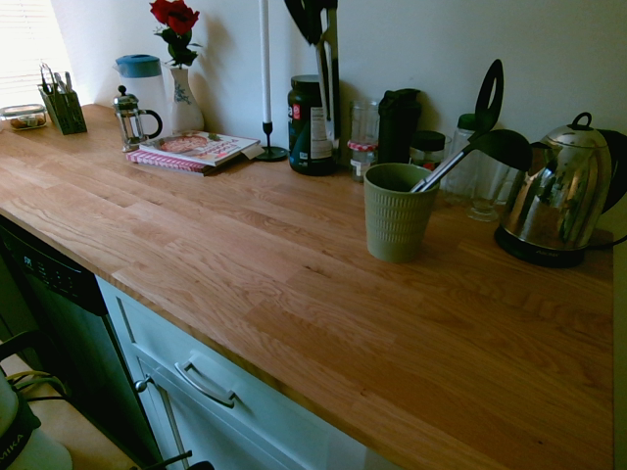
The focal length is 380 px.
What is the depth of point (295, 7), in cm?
56.9
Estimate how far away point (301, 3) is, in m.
0.560
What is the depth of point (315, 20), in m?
0.578
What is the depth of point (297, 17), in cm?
58.0
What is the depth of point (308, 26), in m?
0.583
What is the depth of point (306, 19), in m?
0.575
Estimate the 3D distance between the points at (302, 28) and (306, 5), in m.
0.037
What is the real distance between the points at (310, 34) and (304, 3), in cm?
4.5
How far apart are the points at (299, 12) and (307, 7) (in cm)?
1.7
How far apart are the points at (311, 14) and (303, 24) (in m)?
0.024
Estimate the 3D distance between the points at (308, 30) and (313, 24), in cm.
1.7
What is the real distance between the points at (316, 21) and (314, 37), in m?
0.023
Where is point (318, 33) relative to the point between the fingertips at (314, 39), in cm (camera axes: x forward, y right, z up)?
-1.0, 0.6, 0.4
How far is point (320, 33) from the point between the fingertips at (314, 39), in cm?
1.2
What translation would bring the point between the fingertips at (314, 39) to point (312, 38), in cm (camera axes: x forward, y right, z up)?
-1.2, -0.5, -0.4
